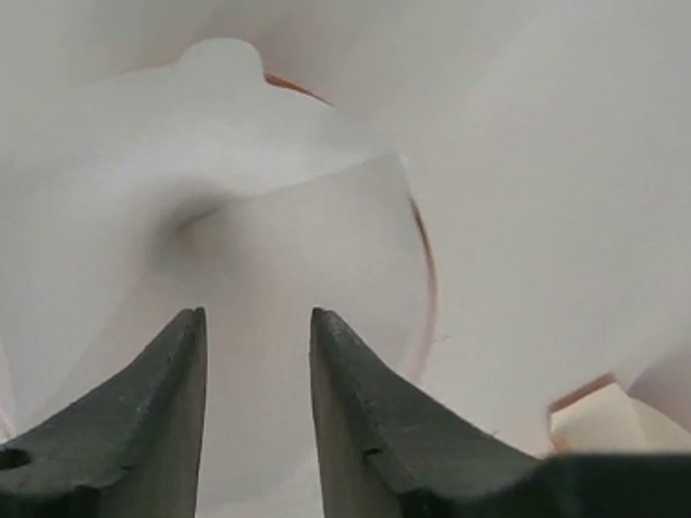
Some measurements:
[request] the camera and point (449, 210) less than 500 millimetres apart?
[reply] Yes
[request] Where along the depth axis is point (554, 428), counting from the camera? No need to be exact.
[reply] About 439 millimetres
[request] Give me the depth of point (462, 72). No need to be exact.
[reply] About 387 millimetres
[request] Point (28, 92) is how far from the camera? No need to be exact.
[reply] About 343 millimetres
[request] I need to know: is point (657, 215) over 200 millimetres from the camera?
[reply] Yes
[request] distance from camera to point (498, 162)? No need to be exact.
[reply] About 401 millimetres
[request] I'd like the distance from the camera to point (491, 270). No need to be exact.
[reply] About 413 millimetres
